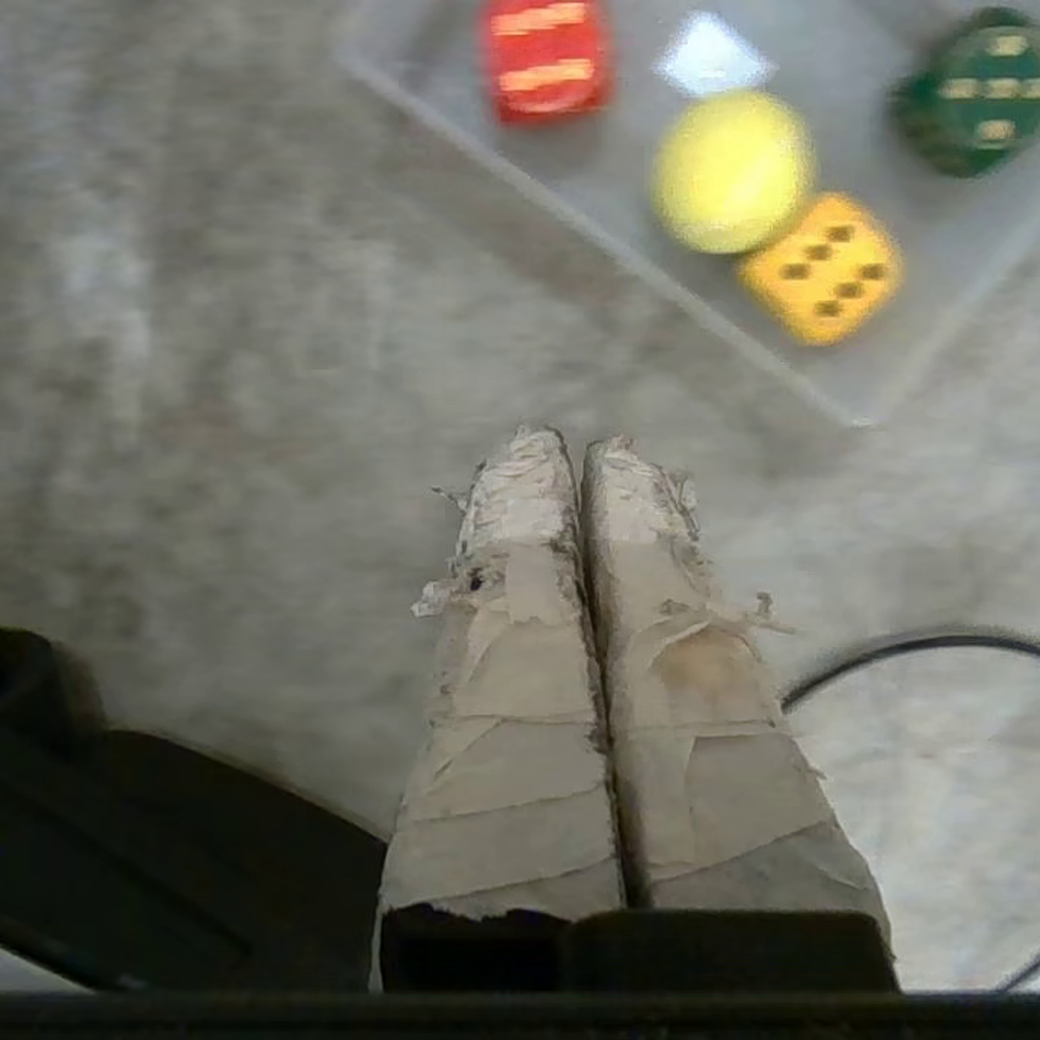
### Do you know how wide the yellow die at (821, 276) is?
Around 5.4 centimetres

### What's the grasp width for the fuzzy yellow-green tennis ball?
Around 6.3 centimetres

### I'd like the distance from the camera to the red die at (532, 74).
Around 37.3 centimetres

